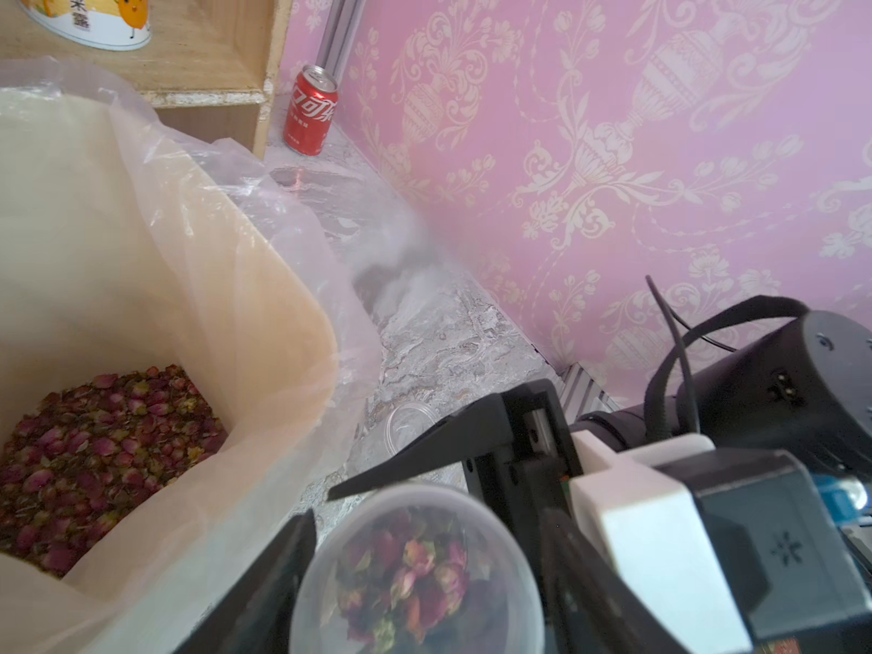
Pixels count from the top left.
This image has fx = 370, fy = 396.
1. Sideways distance, fingertips to the translucent lid near (417, 580)? Report lengths in inches.
left 0.1
